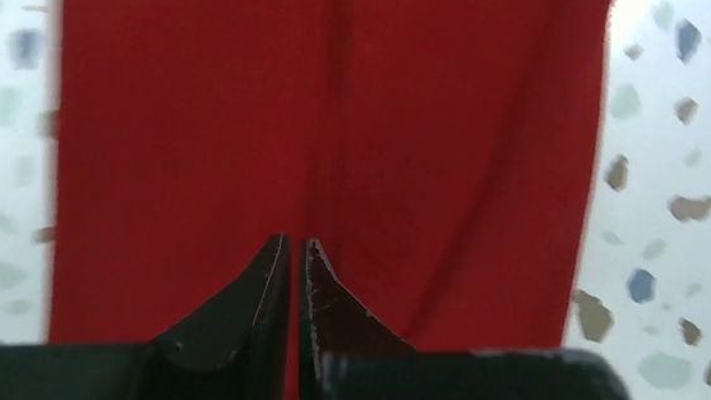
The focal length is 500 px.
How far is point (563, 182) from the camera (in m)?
0.22
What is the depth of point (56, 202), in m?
0.24
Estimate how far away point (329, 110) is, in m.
0.21
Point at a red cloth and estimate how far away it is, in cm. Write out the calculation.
Position in the image: (337, 47)
Endpoints: (62, 92), (599, 102)
Apparent size = √((599 - 62)² + (102 - 92)²) = 537 px
Physical size ≈ 24.1 cm
Depth = focal length · physical size / apparent size = 500 · 24.1 / 537 = 22.4 cm
